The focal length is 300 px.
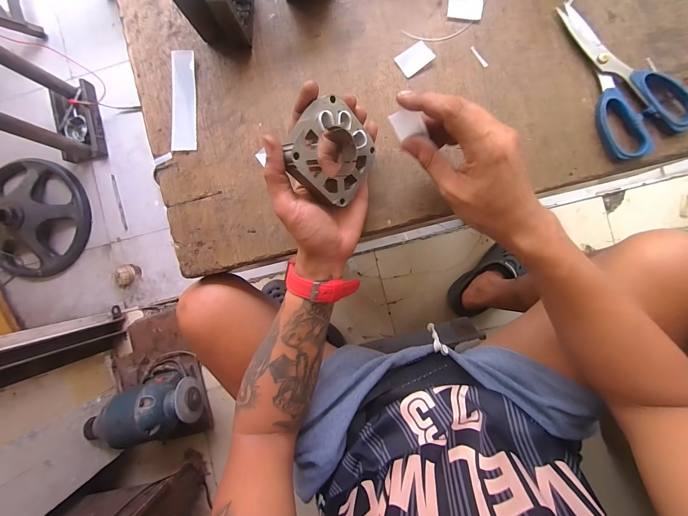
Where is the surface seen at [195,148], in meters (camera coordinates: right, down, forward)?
(-0.179, -0.132, 0.361)

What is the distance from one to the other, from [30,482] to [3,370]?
25.9 centimetres

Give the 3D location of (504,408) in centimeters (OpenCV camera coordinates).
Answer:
(19.3, 18.1, 35.9)

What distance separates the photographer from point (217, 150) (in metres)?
0.361

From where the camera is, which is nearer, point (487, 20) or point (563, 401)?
point (487, 20)

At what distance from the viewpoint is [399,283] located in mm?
831

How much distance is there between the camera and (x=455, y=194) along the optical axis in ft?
0.861

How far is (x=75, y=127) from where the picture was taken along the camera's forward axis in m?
1.063

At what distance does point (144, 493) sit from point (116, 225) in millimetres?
859

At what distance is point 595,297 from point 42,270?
5.219 feet

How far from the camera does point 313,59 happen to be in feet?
1.142

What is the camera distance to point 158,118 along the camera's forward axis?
1.191 feet

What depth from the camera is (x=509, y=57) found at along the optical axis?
0.328 meters

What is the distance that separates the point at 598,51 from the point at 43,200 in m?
1.595

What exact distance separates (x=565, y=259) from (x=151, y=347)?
1.049 meters

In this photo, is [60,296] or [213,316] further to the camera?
[60,296]

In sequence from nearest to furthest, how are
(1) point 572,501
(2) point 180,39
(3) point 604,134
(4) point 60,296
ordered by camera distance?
(1) point 572,501 < (3) point 604,134 < (2) point 180,39 < (4) point 60,296

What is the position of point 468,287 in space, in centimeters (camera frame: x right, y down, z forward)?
(31.0, 7.2, 74.4)

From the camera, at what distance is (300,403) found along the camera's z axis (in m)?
0.351

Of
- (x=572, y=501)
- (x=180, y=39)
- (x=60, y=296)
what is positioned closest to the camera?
(x=572, y=501)

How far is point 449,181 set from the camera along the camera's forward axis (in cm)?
26.4

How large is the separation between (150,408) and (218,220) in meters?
0.636

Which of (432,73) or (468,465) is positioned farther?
(432,73)
